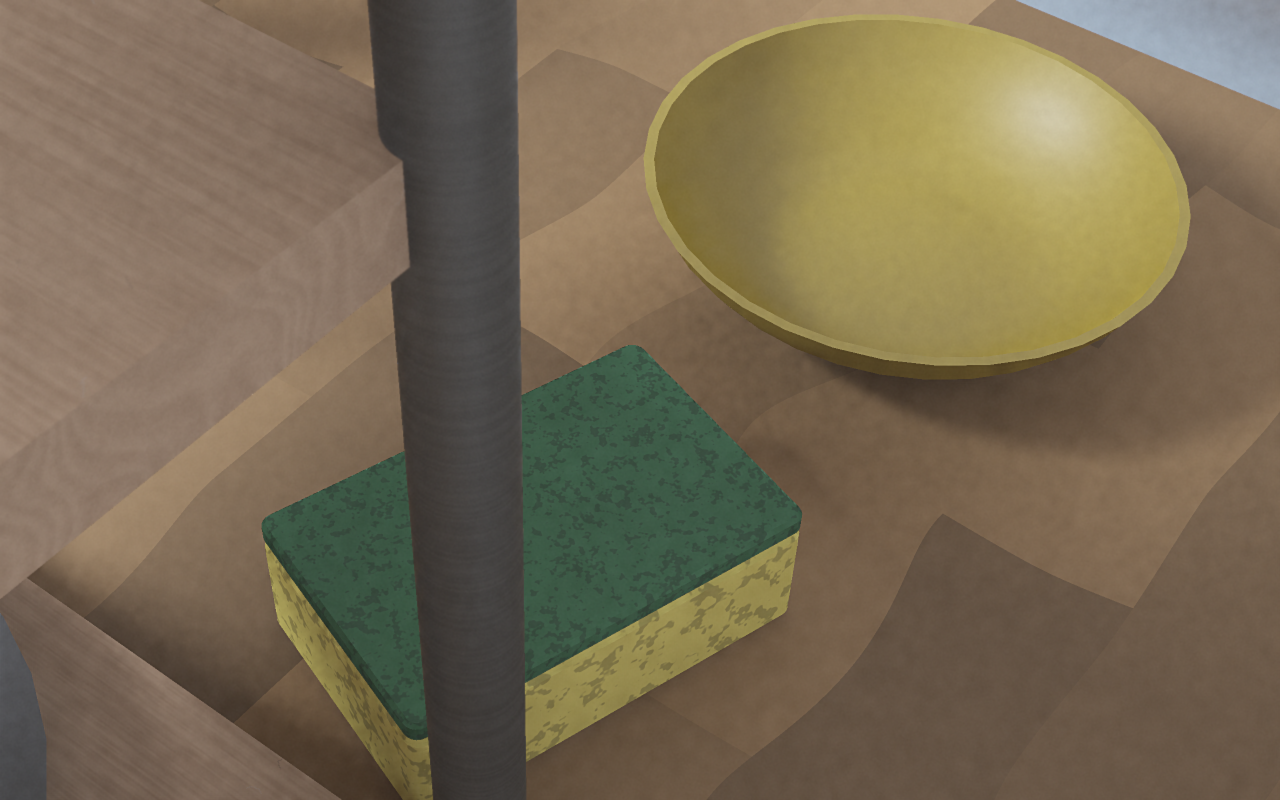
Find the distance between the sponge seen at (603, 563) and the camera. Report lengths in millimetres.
415

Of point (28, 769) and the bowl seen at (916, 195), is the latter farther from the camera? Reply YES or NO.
YES.

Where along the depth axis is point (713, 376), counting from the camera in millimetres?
511

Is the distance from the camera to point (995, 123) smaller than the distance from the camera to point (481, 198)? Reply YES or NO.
NO.

